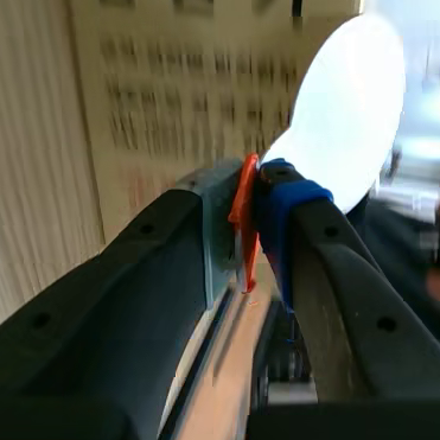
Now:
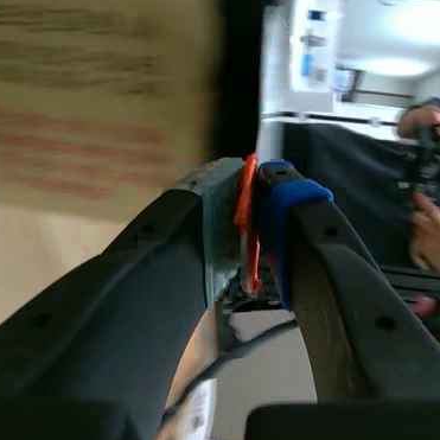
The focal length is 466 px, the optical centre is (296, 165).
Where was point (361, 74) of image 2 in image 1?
[398, 156]
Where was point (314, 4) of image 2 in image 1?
hidden
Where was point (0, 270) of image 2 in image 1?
hidden
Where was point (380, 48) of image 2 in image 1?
[420, 130]
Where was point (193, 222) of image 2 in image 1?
on the gripper
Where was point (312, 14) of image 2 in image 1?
hidden
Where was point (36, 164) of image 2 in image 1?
hidden
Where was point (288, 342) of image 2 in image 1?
hidden
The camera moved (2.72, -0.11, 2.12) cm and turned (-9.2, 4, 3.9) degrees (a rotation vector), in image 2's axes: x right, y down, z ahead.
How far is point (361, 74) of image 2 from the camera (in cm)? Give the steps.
Match in image 1: (398, 156)
Lens distortion: small
With the camera's turn undone = (398, 156) rotated by (9.2, -4, -3.9) degrees = (362, 75)
Parallax in x = 362 - 361 = 1 px, too small to triangulate
Estimated depth ≈ 310.1 cm
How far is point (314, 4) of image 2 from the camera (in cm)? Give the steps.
Match in image 1: hidden, so can't triangulate
Estimated depth ≈ 257.9 cm
